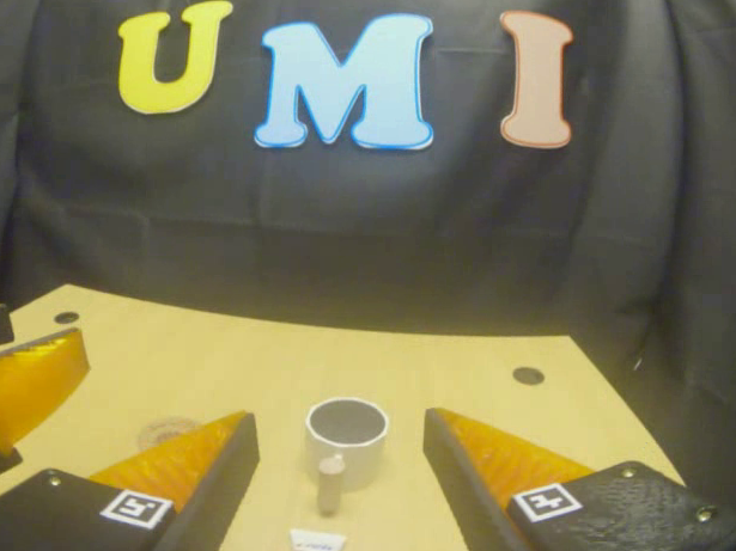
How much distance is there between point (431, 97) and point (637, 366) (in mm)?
825

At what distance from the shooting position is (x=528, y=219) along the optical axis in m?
0.706

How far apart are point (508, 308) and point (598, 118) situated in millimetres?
485

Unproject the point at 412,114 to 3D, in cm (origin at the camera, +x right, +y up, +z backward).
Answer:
(8.7, 33.6, -65.7)

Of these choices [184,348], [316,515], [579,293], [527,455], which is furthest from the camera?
[579,293]

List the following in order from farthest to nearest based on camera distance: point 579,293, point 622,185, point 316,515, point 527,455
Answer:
1. point 579,293
2. point 622,185
3. point 316,515
4. point 527,455

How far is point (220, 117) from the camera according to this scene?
2.297ft

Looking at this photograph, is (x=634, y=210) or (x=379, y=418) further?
(x=634, y=210)

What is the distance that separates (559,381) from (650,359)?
0.379 metres

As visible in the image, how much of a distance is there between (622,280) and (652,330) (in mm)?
166

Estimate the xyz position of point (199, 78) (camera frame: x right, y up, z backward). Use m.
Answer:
(-0.361, 0.478, -0.674)

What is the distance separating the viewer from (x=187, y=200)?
76.0cm

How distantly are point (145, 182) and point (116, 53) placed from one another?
38.4 centimetres

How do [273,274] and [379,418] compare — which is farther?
[273,274]

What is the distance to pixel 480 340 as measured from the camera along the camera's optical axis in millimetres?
686

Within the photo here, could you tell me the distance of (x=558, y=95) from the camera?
0.607 metres

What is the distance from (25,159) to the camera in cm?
71.9

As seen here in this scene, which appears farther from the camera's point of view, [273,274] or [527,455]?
[273,274]

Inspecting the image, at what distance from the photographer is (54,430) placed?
0.320 m

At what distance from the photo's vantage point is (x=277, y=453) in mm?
391

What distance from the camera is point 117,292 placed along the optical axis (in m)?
0.841

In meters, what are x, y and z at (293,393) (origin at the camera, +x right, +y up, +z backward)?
(-0.099, -0.189, -0.509)

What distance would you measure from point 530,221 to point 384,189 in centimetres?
29.7
